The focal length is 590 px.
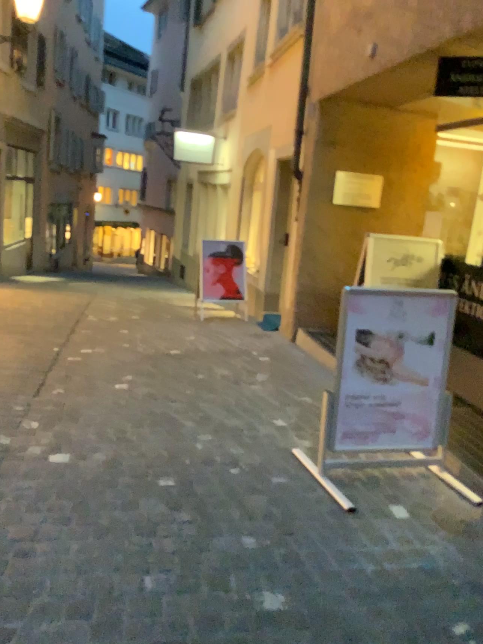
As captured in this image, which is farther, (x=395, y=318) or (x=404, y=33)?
(x=404, y=33)

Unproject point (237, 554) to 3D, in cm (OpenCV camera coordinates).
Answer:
(-1, 92, 234)

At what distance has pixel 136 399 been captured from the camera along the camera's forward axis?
13.5 feet

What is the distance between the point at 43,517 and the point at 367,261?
3309 mm

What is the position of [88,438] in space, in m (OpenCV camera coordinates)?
(-0.87, 0.67, 3.37)

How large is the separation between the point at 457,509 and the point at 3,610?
202 cm

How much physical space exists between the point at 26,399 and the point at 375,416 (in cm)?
229

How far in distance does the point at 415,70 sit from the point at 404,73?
13 centimetres

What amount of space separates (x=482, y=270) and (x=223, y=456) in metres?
2.53

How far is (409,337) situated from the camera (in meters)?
3.11

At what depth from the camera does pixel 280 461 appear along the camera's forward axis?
10.7 ft

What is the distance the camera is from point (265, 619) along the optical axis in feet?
6.51

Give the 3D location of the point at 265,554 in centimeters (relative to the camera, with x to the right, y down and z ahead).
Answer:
(10, 92, 236)

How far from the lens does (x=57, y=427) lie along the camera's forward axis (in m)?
3.50

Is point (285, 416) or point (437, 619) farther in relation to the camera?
point (285, 416)

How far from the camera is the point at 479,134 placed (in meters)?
4.52

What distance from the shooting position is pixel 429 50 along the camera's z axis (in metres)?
3.73

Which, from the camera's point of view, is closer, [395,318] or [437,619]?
[437,619]

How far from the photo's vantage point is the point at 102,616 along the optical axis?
1934mm

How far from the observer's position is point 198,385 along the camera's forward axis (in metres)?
4.53

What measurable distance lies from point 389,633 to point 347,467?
126cm

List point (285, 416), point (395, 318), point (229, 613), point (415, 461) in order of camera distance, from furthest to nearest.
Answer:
point (285, 416), point (415, 461), point (395, 318), point (229, 613)

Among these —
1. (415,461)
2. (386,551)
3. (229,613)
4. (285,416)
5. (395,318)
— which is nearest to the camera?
(229,613)
